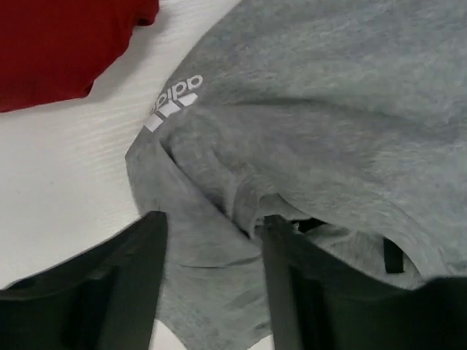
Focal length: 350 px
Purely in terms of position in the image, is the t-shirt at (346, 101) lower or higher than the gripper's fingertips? Higher.
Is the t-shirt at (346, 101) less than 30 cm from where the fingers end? Yes.
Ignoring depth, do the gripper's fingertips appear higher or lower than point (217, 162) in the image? Lower.
